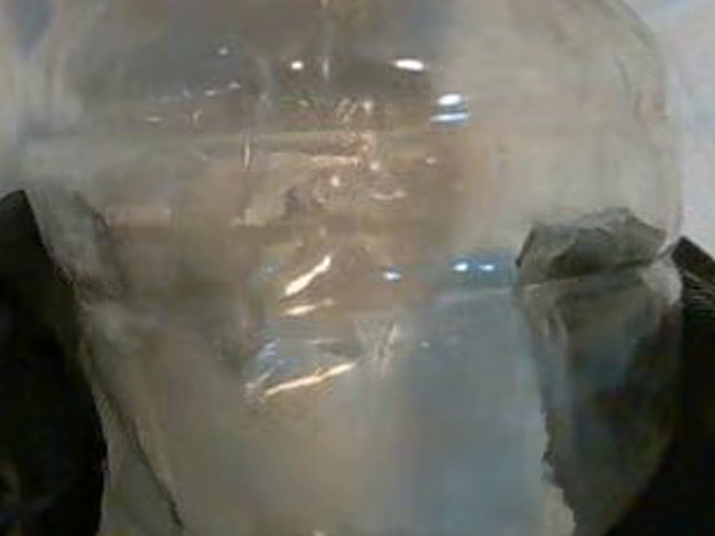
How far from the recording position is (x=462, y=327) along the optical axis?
71 millimetres

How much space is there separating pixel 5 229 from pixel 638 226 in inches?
1.99

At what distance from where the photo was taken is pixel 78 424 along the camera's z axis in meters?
0.08

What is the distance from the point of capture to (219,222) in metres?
0.07

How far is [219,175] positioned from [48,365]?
21 mm

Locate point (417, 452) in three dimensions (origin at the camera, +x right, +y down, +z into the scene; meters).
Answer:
(0.004, 0.013, 0.072)

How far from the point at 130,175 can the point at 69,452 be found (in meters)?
0.02

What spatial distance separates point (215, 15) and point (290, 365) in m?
0.03

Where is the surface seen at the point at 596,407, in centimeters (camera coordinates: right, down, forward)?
(1.7, 1.0, 7.4)

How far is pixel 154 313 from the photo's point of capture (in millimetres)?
72

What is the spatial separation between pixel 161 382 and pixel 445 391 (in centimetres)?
2.1

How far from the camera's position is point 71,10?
0.08 meters

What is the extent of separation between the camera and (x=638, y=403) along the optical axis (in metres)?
0.07

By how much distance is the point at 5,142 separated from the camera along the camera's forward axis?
8.9 cm

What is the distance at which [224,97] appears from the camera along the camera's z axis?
67mm

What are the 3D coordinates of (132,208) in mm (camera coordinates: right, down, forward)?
(-17, -4, 69)

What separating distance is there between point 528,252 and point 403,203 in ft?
0.03

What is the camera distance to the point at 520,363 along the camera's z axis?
72 mm
